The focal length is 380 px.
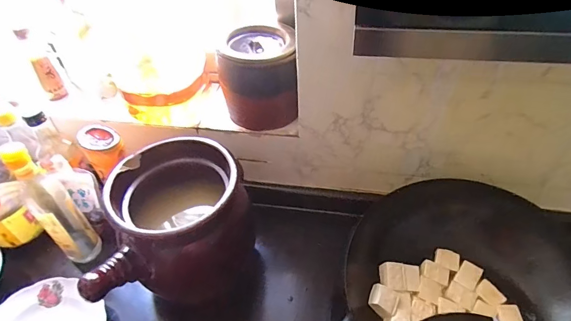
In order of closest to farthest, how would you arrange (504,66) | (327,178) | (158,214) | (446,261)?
1. (504,66)
2. (446,261)
3. (158,214)
4. (327,178)

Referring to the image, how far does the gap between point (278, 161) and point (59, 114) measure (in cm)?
47.2

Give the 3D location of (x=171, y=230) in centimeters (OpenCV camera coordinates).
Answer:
(-14.5, 8.9, 47.9)

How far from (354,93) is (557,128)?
0.310 metres

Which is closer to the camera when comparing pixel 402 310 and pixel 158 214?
pixel 402 310

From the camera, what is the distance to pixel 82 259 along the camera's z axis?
0.721 metres

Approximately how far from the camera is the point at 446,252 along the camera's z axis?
0.576 meters

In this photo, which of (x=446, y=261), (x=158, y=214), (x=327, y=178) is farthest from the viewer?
(x=327, y=178)

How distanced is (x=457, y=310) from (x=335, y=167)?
11.80 inches

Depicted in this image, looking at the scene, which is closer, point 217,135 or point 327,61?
point 327,61

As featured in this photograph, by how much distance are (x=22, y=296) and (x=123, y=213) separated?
0.263m

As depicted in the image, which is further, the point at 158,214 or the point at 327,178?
the point at 327,178

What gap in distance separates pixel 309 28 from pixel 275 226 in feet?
1.286

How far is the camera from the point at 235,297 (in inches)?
25.78

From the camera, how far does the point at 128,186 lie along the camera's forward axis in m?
0.572

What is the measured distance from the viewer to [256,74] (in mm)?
616

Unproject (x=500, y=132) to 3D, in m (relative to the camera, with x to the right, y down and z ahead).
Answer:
(0.334, -0.043, 0.584)

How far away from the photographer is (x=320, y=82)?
1.872ft

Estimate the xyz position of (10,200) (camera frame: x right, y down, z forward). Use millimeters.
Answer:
(-546, 79, 745)

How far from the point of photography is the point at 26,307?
628 mm

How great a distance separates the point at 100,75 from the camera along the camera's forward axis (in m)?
0.714

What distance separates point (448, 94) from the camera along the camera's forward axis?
21.72 inches

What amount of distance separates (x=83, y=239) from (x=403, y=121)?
2.050 feet
